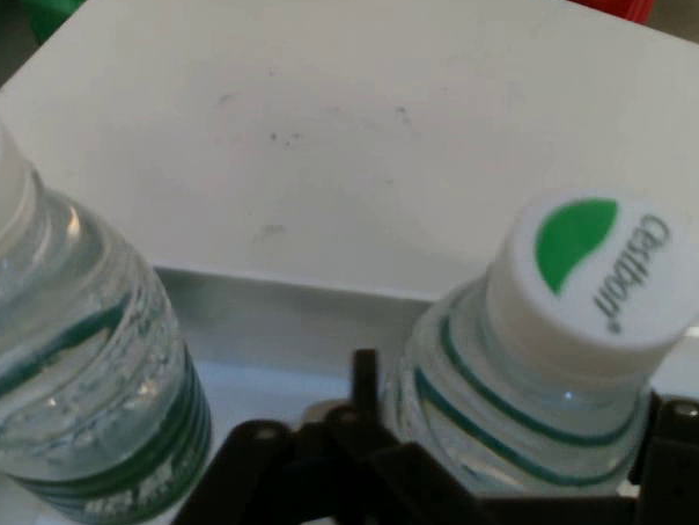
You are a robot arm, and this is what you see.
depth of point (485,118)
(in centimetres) Approx. 39.3 centimetres.
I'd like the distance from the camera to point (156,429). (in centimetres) Approx. 19.4 centimetres.
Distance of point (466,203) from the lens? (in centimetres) Approx. 36.1 centimetres.
